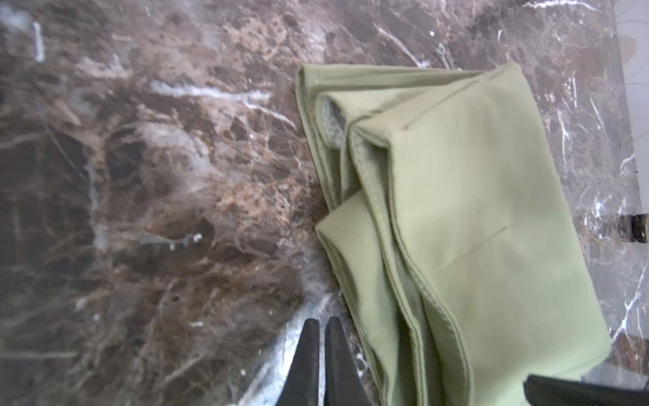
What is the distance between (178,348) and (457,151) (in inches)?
6.79

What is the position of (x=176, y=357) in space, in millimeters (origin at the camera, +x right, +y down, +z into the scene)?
(-57, 56, 88)

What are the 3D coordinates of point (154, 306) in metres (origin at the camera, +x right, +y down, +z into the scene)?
(-0.065, 0.037, 0.086)

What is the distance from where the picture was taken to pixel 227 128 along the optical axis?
0.10 meters

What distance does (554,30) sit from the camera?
27.9cm

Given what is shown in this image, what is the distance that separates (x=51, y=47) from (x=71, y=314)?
86 mm

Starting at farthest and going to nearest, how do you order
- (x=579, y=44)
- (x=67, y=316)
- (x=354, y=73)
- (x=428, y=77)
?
1. (x=579, y=44)
2. (x=428, y=77)
3. (x=354, y=73)
4. (x=67, y=316)

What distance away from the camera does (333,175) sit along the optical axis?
0.12 meters

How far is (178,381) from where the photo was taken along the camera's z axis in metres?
0.09

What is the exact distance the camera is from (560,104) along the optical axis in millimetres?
273

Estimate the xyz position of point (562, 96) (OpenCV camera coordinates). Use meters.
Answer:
(0.287, -0.119, 0.278)

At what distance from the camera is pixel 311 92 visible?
0.12 meters

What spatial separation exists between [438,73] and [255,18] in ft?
0.41

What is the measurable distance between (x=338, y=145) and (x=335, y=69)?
42mm

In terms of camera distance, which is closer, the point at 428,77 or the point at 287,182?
the point at 287,182

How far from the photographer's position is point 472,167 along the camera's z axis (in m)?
0.15

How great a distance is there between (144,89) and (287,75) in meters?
0.06

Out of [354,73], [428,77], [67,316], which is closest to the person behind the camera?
[67,316]

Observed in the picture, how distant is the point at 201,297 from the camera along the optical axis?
0.306ft

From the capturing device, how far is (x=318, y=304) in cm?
11.6

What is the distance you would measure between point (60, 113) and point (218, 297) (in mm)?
83

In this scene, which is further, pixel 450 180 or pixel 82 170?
pixel 450 180
